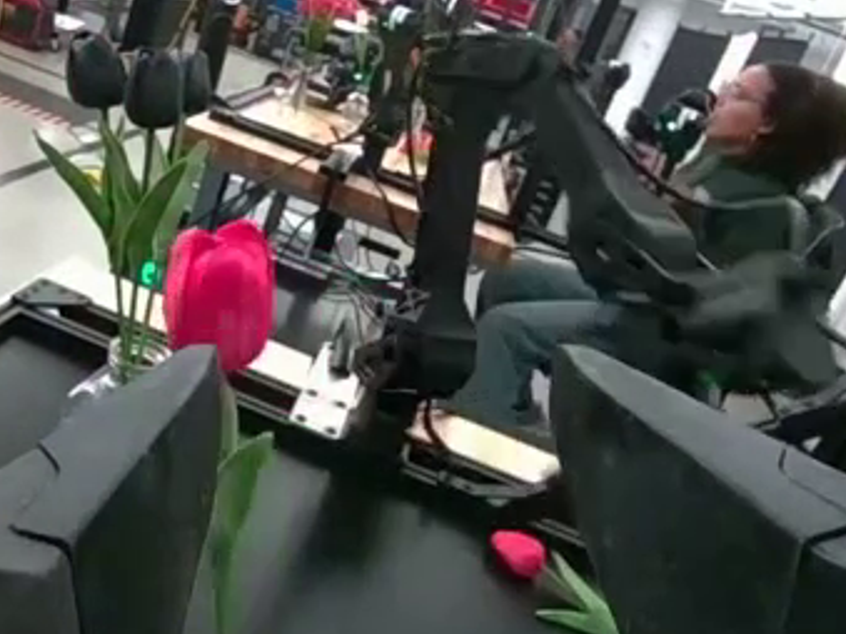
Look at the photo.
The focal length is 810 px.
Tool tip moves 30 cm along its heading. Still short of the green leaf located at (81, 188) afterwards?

Yes.

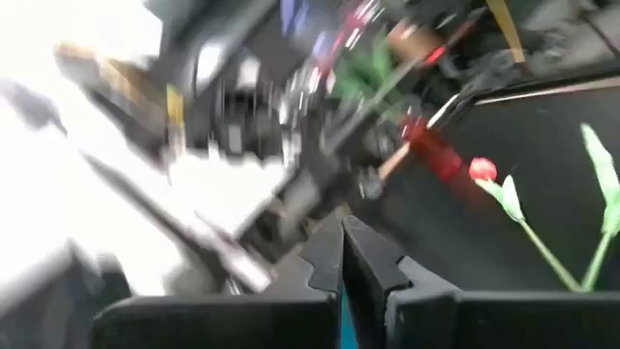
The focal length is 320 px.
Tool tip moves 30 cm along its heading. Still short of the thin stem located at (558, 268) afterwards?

No.

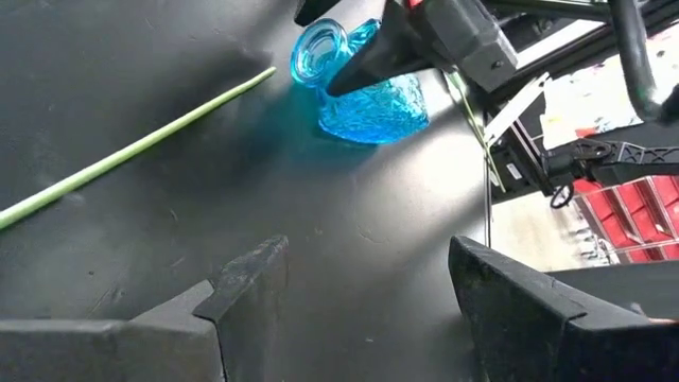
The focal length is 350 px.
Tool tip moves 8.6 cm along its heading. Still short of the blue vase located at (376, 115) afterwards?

Yes.

